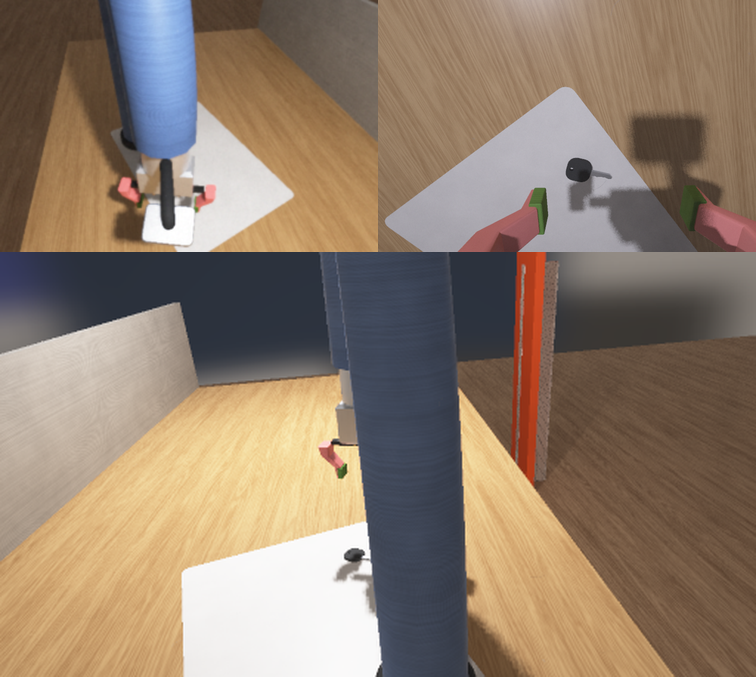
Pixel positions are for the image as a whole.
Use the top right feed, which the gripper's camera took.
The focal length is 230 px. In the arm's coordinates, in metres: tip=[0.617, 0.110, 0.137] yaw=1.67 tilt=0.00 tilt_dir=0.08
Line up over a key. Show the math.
Key: at (582, 171)
Spot straight below the gripper: (603, 134)
Gap right in the picture ~ -0.021 m
Gap up in the picture ~ -0.039 m
Picture right, in the arm's axes = (cos(yaw), sin(yaw)) = (cos(1.67), sin(1.67)) = (-0.099, 0.995)
Picture up, in the arm's axes = (-sin(yaw), cos(yaw)) = (-0.995, -0.099)
Move = gap right * picture right + gap up * picture up = -0.021 * (-0.099, 0.995) + (-0.039) * (-0.995, -0.099) = (0.041, -0.017) m
Goal = tip + move = (0.617, 0.110) + (0.041, -0.017) = (0.658, 0.093) m
Length of the move = sqrt(0.041**2 + (-0.017)**2) = 0.044 m
Lined up to begin with (within 0.02 m)? 0.044 >= 0.02, so no
